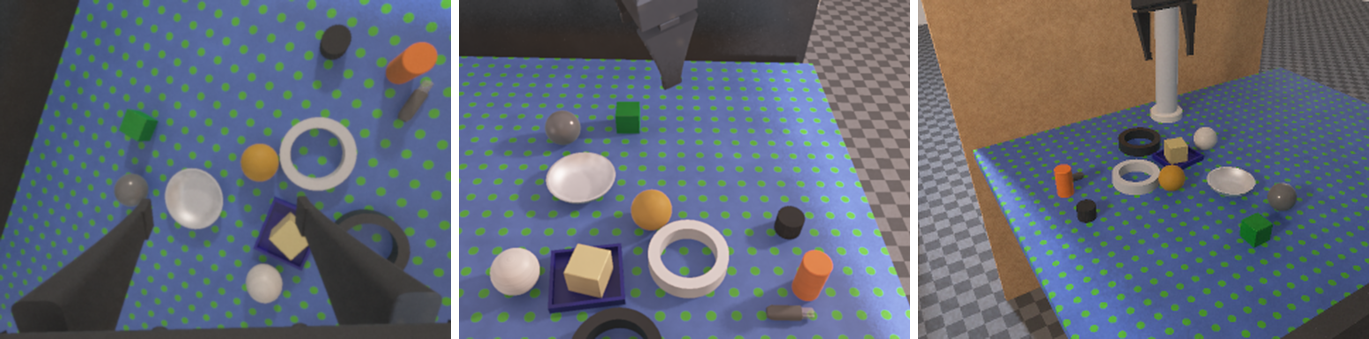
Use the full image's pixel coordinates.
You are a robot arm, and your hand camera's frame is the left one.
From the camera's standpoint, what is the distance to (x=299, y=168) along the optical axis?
1.391ft

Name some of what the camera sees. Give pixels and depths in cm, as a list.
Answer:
- bowl (194,199): 47.1 cm
- cylinder (411,63): 31.7 cm
- cap (335,41): 36.5 cm
- block (288,236): 39.4 cm
- ball (259,162): 38.2 cm

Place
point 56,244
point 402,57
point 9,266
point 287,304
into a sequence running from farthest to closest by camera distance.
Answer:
1. point 9,266
2. point 56,244
3. point 287,304
4. point 402,57

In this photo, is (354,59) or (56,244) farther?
(56,244)

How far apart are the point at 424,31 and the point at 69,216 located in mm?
669

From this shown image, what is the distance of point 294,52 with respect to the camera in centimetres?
40.6

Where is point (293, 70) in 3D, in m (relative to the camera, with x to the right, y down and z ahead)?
(0.103, -0.148, 0.410)

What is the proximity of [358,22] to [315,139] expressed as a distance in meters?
0.169

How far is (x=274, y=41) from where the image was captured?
0.412 m

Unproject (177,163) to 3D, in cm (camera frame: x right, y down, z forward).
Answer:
(-8.4, -1.0, 47.5)

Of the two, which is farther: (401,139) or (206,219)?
(206,219)

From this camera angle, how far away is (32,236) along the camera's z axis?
57.9cm

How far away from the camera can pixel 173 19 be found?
44.7cm

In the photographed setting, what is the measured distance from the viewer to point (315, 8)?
39.2 cm

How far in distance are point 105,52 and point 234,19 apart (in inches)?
9.39

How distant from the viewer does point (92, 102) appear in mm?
504

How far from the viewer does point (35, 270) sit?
0.588 m

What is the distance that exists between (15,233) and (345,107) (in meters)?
0.698
